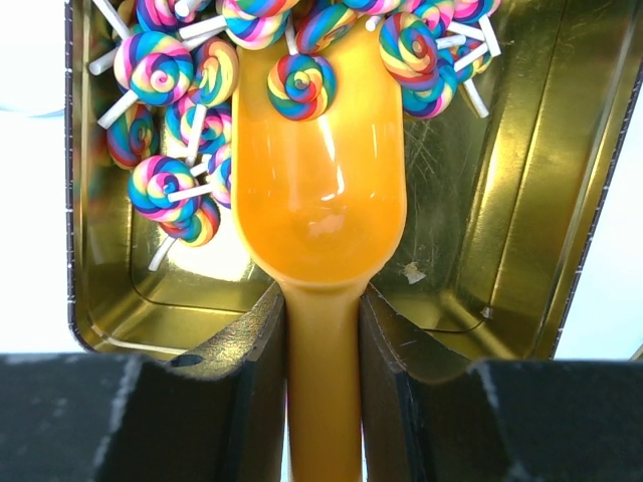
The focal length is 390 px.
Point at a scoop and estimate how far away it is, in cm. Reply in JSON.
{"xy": [319, 188], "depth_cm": 14.4}
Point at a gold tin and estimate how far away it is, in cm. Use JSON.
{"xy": [507, 188], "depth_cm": 18.7}
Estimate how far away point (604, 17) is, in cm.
14.9
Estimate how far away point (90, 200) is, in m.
0.137
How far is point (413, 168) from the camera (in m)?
0.190
